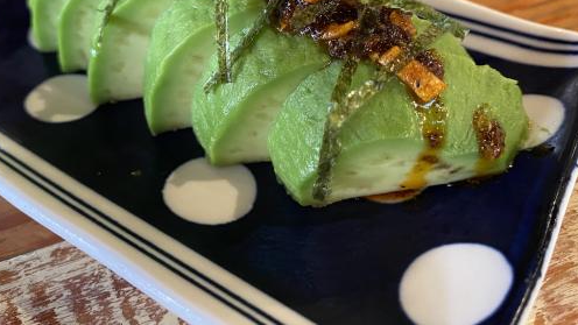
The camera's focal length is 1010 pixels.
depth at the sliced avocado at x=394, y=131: 0.21m
